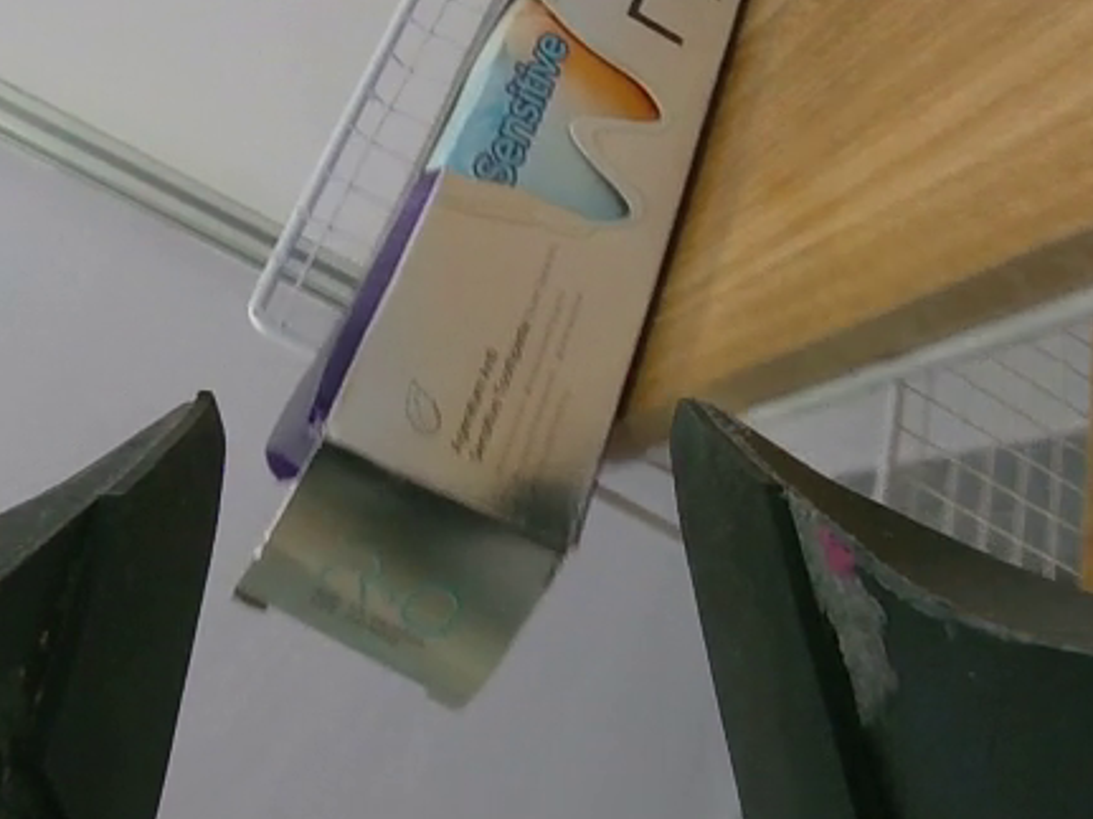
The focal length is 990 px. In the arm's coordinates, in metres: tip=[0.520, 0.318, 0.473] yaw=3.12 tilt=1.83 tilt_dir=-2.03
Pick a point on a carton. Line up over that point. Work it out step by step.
Carton: at (439, 439)
Going straight down, the gripper lands at: (642, 533)
Offset right in the image ~ -0.008 m
Offset up in the image ~ 0.014 m
Image right, in the arm's axes = (cos(yaw), sin(yaw)) = (cos(3.12), sin(3.12)) = (-1.000, 0.022)
Image up, in the arm's axes = (-sin(yaw), cos(yaw)) = (-0.022, -1.000)
Move = offset right * image right + offset up * image up = -0.008 * (-1.000, 0.022) + 0.014 * (-0.022, -1.000) = (0.008, -0.014) m
New position = tip + move = (0.520, 0.318) + (0.008, -0.014) = (0.528, 0.304) m
Distance to move = sqrt(0.008**2 + (-0.014)**2) = 0.016 m
Lined up already (within 0.02 m)? 0.016 < 0.02, so yes
